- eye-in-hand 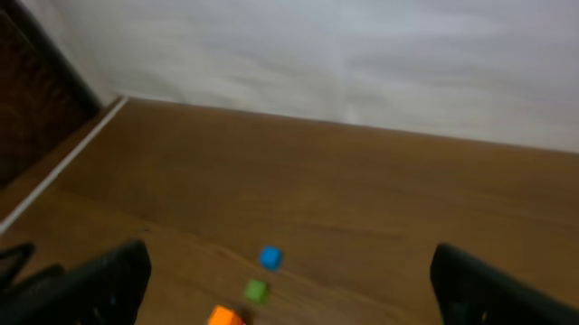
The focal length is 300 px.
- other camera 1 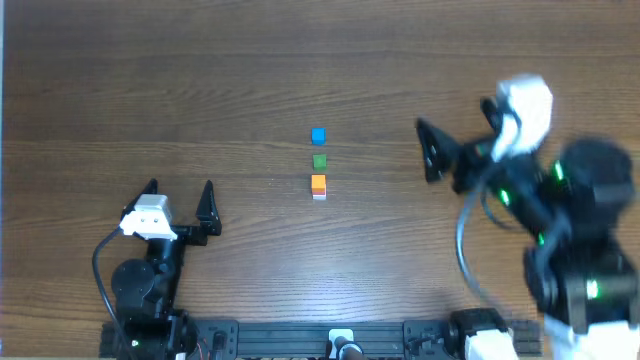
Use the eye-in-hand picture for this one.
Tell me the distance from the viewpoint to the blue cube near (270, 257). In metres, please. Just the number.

0.489

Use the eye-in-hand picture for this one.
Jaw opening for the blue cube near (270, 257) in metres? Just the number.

0.038

